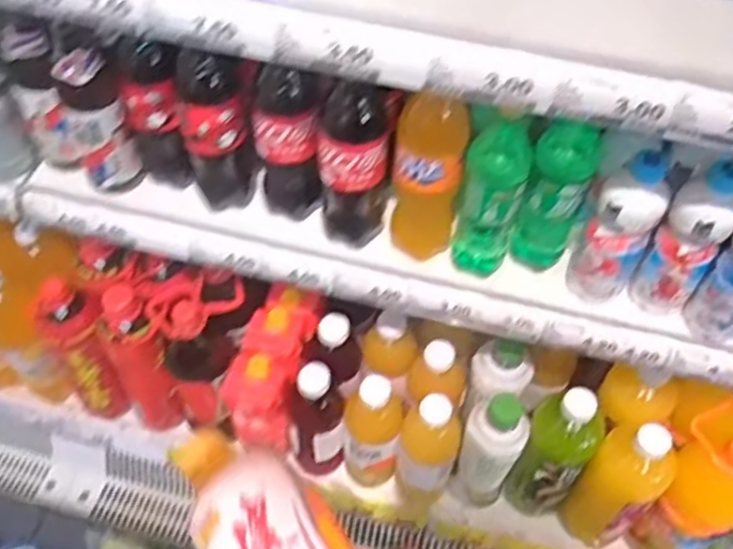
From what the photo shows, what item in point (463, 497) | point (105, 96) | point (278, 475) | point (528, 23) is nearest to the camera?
point (278, 475)

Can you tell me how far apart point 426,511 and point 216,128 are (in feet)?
2.055

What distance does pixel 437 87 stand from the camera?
0.580 m

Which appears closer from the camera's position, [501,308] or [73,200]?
[501,308]

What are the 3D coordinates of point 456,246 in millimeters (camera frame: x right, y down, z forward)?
(100, -31, 808)

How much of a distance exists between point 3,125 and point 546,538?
2.962ft

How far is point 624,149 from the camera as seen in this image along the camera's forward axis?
69.5 cm

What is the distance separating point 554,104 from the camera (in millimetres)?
561

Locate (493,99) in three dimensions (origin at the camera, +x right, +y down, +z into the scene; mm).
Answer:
(101, -138, 573)

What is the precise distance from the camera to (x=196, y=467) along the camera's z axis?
42.1 centimetres

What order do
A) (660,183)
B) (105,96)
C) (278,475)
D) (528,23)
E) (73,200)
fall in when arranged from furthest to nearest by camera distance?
(73,200) → (105,96) → (660,183) → (528,23) → (278,475)

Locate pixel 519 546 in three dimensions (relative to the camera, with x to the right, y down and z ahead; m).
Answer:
(0.219, 0.389, 1.033)

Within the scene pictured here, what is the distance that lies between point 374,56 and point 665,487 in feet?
2.134

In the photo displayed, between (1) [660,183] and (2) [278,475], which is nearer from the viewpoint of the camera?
(2) [278,475]

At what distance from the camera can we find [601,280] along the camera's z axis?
76.0 cm

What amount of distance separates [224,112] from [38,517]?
27.20 inches

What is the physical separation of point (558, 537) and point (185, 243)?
0.671 m

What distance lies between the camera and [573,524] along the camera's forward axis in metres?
1.035

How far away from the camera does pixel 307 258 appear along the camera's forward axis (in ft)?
2.714

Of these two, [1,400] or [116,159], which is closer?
[116,159]

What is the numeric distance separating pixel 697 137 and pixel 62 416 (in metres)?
0.985

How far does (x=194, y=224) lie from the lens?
2.885 ft

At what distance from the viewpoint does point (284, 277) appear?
2.773 ft
